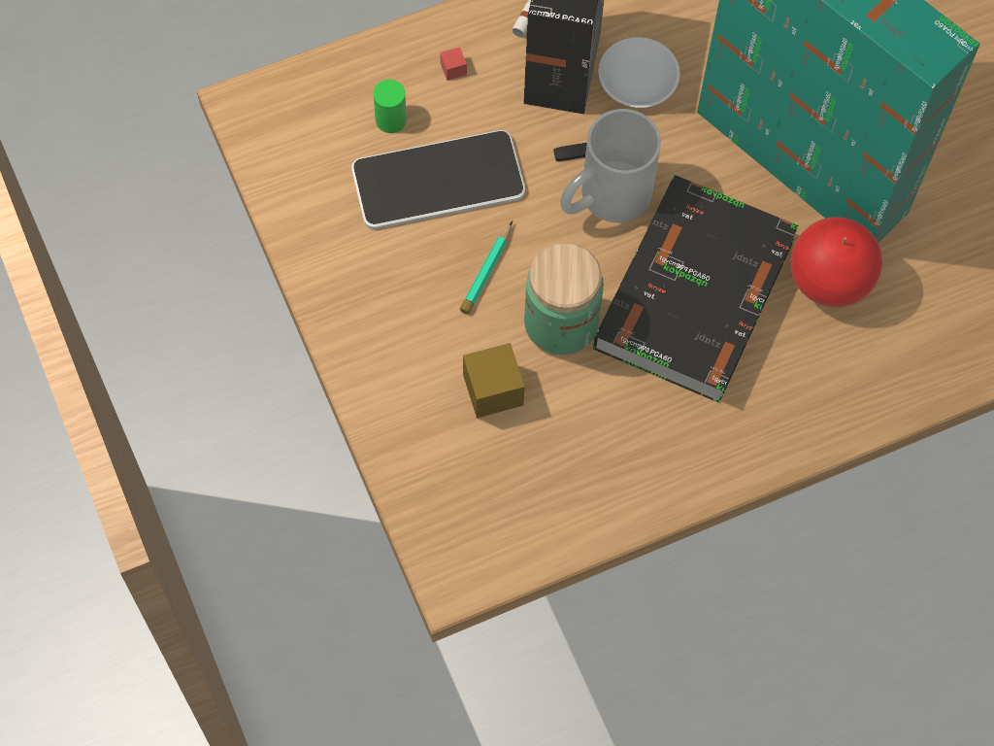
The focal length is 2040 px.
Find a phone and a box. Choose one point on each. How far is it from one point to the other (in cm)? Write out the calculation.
Phone: pixel (438, 179), depth: about 194.9 cm
Box: pixel (838, 97), depth: about 177.6 cm
Difference in the image plane: about 35.7 cm
Depth difference = 194.9 - 177.6 = 17.3 cm
Total distance = sqrt(difference in the image plane^2 + depth difference^2) = sqrt(35.7^2 + 17.3^2) = 39.7 cm
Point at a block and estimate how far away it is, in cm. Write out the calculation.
Location: (493, 380)
Edges: (485, 350), (501, 410)
Span in pixels = sqrt((501 - 485)^2 + (410 - 350)^2) = 62 px
Actual span: about 5.7 cm
Depth = focal length * actual span / span in pixels = 2040 * 5.7 / 62 = 187.5 cm
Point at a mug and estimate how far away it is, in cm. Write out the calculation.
Location: (618, 151)
Edges: (602, 219), (623, 108)
Span in pixels = sqrt((623 - 602)^2 + (219 - 108)^2) = 113 px
Actual span: about 11.0 cm
Depth = focal length * actual span / span in pixels = 2040 * 11.0 / 113 = 198.6 cm
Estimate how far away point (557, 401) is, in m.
1.869
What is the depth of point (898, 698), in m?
2.729
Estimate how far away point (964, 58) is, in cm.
166.9
